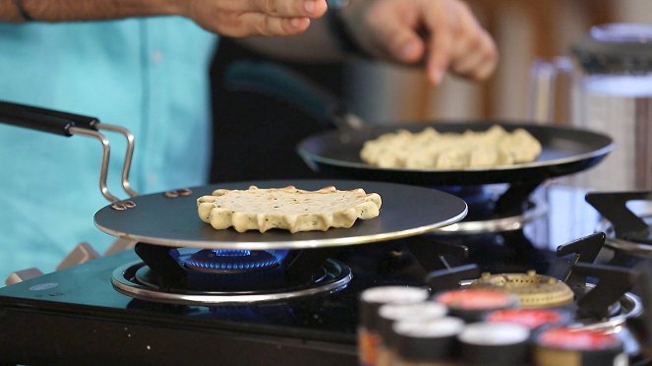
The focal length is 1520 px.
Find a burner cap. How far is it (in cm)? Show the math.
Location: (230, 261)
Edge pixels: (184, 262), (277, 260)
Size in the image = √((277 - 184)² + (262 - 260)²) = 93 px
Physical size ≈ 7.2 cm
Distance from the camera = focal length · physical size / size in the image = 1520 · 7.2 / 93 = 117.7 cm
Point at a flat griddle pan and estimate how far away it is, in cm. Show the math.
Location: (198, 233)
Edge pixels: (97, 224), (466, 210)
Size in the image = √((466 - 97)² + (224 - 210)²) = 369 px
Physical size ≈ 27.3 cm
Distance from the camera = focal length · physical size / size in the image = 1520 · 27.3 / 369 = 112.5 cm
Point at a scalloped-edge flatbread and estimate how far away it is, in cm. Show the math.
Location: (287, 208)
Edge pixels: (199, 210), (380, 206)
Size in the image = √((380 - 199)² + (210 - 206)²) = 181 px
Physical size ≈ 13.6 cm
Distance from the camera = focal length · physical size / size in the image = 1520 · 13.6 / 181 = 114.2 cm
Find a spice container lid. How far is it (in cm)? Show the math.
Location: (530, 317)
Edge pixels: (486, 316), (571, 318)
Size in the image = √((571 - 486)² + (318 - 316)²) = 85 px
Physical size ≈ 5.2 cm
Distance from the camera = focal length · physical size / size in the image = 1520 · 5.2 / 85 = 93.0 cm
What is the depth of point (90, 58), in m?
1.69
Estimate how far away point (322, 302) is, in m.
1.09
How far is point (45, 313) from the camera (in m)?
1.12
